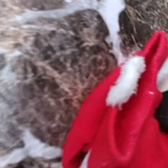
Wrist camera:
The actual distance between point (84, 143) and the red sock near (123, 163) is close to 2 centimeters.
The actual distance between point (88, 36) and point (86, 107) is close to 3 centimeters.
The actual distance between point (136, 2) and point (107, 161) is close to 8 centimeters.
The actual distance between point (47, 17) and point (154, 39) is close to 5 centimeters.
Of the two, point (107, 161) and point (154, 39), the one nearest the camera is point (107, 161).
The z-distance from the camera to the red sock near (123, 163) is 7 centimeters.
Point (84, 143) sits 8 centimeters from the camera.
